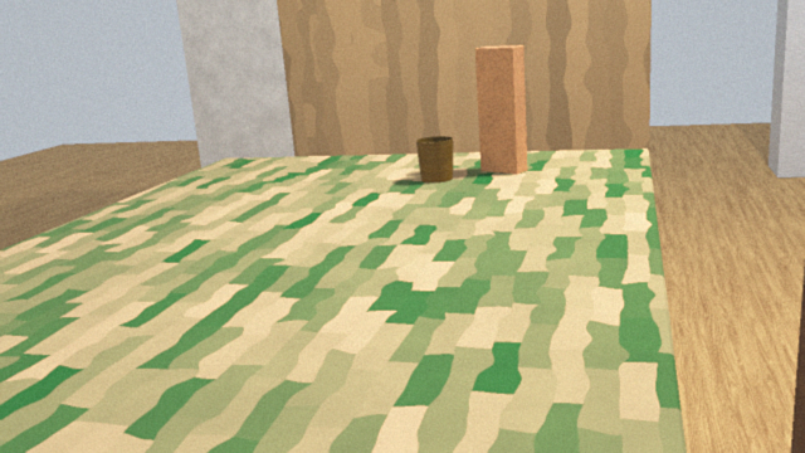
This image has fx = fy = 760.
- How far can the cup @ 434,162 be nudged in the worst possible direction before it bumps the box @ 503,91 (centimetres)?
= 4.8
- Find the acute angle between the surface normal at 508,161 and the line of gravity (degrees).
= 90
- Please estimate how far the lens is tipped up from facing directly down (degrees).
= 74
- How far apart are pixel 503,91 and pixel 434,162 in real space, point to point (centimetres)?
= 13.5
